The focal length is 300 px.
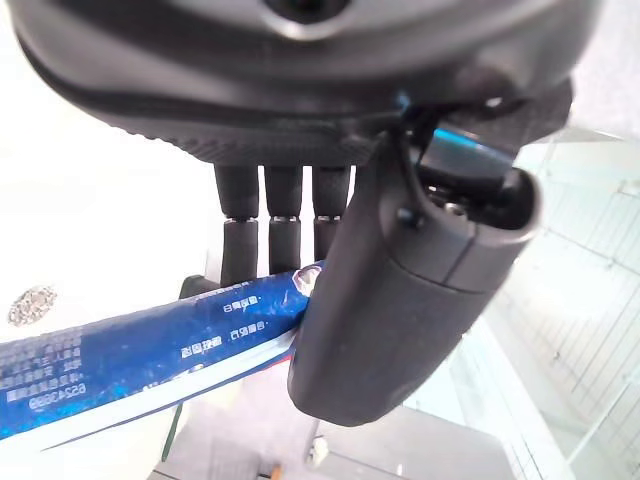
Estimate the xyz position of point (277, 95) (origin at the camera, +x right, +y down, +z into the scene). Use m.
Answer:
(-0.007, -0.024, 0.047)

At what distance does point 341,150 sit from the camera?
0.216 feet

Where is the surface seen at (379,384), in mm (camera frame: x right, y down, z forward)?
(13, 29, 66)

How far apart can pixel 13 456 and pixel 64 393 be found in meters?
0.015

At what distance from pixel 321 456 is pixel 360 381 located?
74.0 cm

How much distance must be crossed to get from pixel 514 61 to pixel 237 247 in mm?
114

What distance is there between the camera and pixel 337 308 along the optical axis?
61 mm

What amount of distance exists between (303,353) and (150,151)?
0.368m

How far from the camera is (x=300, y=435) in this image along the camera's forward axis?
66.4cm

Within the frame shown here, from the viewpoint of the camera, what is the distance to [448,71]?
0.044 m

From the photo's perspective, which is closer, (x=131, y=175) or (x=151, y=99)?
(x=151, y=99)

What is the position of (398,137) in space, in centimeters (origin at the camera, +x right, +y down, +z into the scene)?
(1.4, -2.0, 5.3)

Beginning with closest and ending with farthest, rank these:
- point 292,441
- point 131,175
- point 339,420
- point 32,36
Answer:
point 32,36, point 339,420, point 131,175, point 292,441

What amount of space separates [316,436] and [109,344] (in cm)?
70.1

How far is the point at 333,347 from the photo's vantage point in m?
0.065

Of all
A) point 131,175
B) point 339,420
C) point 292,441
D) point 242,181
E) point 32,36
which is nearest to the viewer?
point 32,36

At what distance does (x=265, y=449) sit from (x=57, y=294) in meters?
0.537

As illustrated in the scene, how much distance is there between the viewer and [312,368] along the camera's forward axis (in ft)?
0.231

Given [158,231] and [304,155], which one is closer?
[304,155]

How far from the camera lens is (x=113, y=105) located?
0.167 ft

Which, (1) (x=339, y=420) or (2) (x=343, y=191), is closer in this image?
(1) (x=339, y=420)

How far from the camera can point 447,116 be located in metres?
0.049

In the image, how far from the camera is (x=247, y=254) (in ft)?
0.441
